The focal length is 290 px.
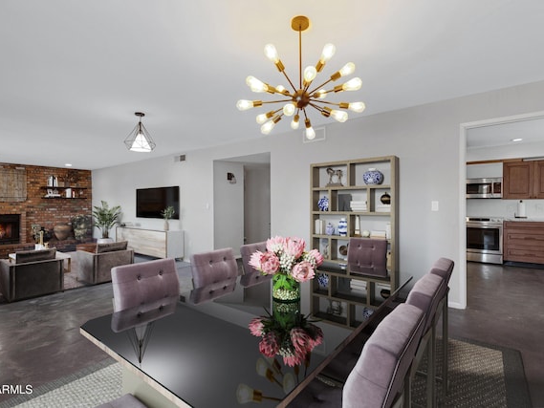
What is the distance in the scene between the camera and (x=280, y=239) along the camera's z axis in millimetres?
1609

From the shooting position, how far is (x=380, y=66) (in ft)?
8.37

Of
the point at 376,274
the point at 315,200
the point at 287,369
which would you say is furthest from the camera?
the point at 315,200

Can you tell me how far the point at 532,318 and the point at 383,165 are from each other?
2273 millimetres

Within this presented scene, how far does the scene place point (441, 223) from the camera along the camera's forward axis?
3407mm

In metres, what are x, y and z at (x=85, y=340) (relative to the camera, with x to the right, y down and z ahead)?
(-1.69, 1.24, 2.62)

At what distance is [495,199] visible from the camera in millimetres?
6106

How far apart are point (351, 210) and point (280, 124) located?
166 centimetres

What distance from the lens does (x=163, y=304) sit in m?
1.66

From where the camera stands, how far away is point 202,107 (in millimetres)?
3613

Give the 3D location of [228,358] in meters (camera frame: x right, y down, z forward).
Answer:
(-0.16, 0.56, 1.05)

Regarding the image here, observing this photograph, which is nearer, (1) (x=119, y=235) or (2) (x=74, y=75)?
(2) (x=74, y=75)

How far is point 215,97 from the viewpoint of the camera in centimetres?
329

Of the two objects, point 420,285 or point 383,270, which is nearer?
point 420,285

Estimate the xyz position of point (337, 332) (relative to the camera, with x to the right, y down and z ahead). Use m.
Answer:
(0.28, 0.57, 1.28)

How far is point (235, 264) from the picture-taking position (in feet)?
8.24

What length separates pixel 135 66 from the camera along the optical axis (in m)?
2.51

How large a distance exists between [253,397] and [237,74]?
2.56 metres

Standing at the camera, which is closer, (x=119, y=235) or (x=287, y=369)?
(x=287, y=369)

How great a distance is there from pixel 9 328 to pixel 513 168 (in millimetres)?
8211

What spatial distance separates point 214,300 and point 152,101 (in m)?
2.64

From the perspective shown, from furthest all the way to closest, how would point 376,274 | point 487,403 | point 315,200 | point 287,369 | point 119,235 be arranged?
point 119,235
point 315,200
point 376,274
point 487,403
point 287,369

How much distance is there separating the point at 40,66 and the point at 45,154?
5.13 meters
